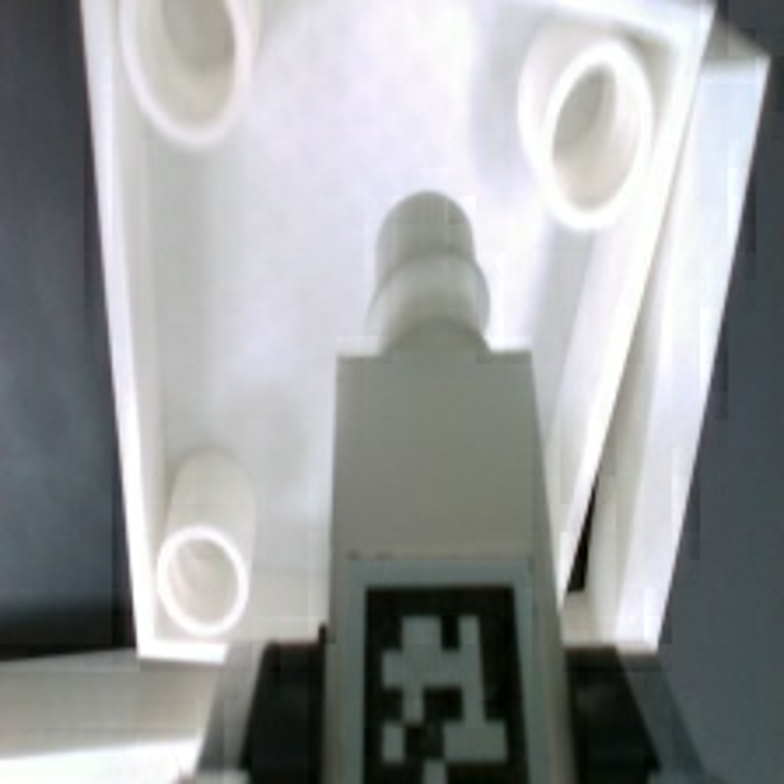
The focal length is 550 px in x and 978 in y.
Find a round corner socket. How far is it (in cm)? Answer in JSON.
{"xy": [586, 110], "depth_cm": 18.3}
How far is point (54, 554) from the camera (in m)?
0.234
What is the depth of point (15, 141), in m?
0.179
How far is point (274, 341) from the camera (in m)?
0.206
